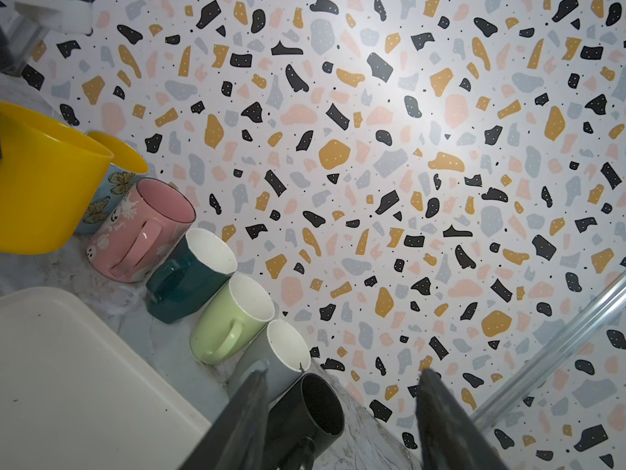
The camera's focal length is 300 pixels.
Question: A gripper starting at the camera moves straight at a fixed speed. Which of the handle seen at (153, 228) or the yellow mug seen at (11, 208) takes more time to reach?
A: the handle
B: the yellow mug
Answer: A

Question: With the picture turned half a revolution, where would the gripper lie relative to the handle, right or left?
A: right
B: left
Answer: B

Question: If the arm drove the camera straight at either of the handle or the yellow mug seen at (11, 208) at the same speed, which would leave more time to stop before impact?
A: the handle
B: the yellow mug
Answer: A

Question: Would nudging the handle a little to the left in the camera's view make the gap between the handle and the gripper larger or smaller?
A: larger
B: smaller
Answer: A

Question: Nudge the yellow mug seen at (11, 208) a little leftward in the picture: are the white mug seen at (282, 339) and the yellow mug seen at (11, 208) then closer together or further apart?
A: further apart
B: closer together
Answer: A

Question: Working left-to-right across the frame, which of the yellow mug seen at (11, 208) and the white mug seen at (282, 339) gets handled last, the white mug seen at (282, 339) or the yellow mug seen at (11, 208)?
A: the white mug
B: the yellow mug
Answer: A

